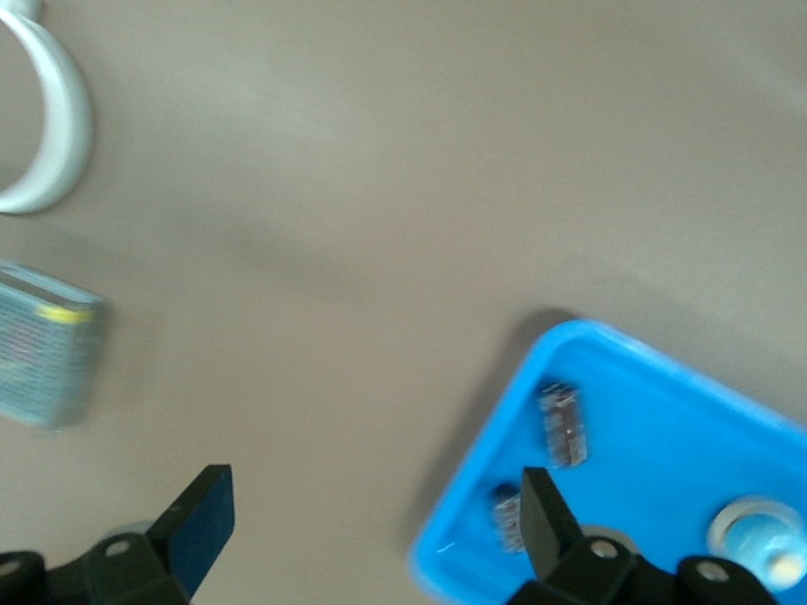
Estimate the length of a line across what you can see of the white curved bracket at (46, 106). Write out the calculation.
Physical size ≈ 13.9 cm
Edges: (46, 30), (46, 207)
Size in the image = 207 - 30 = 177 px
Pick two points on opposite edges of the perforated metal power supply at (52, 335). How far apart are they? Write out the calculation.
Physical size ≈ 12.8 cm
Edges: (52, 279), (52, 426)
Size in the image = 426 - 279 = 147 px
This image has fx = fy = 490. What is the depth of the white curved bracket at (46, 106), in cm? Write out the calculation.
Depth = focal length · physical size / size in the image = 490 · 13.9 / 177 = 38.5 cm
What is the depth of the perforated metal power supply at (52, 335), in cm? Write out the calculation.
Depth = focal length · physical size / size in the image = 490 · 12.8 / 147 = 42.7 cm
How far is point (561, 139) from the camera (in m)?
0.37
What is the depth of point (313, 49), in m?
0.38
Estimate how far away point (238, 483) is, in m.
0.45
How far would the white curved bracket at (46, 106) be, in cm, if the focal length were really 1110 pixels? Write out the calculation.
Depth = focal length · physical size / size in the image = 1110 · 13.9 / 177 = 87.2 cm
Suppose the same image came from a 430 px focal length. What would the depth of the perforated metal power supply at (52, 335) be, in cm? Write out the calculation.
Depth = focal length · physical size / size in the image = 430 · 12.8 / 147 = 37.4 cm
